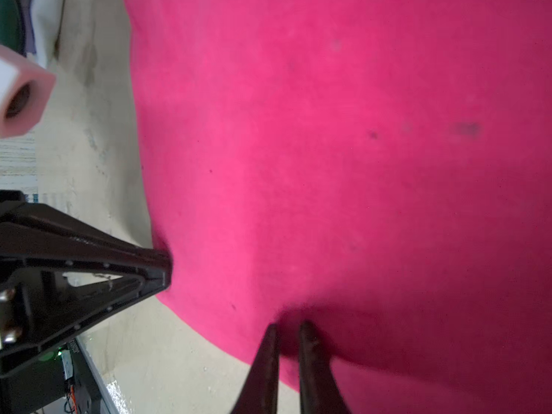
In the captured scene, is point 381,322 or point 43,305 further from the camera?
point 43,305

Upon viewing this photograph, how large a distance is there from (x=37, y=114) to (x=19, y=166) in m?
0.54

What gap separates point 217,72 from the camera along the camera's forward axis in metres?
0.10

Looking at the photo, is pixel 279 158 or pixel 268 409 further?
pixel 279 158

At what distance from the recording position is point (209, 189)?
113 mm

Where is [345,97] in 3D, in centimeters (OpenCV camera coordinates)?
(1.9, -2.8, 6.7)

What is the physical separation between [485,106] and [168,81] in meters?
0.13

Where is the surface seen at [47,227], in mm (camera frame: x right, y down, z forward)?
(-127, 10, 147)

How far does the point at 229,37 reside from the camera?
89 mm

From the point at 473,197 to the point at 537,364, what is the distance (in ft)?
0.13

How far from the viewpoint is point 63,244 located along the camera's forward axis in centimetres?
13.6

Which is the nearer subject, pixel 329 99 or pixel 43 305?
pixel 329 99

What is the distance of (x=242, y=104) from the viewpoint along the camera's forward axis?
9.0cm

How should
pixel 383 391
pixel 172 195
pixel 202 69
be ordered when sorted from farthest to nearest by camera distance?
pixel 172 195 > pixel 202 69 > pixel 383 391

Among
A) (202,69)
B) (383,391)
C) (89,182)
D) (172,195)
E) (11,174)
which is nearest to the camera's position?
(383,391)

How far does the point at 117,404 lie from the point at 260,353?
0.931 feet

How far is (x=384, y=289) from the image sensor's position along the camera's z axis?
0.07 meters

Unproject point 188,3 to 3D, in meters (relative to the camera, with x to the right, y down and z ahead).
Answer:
(-0.035, -0.078, 0.102)

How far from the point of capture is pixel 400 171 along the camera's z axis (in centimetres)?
6.4

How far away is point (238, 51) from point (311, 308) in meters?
0.09

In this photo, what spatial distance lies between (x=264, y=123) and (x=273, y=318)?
2.90 inches

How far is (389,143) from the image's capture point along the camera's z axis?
0.06 metres

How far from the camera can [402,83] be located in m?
0.06
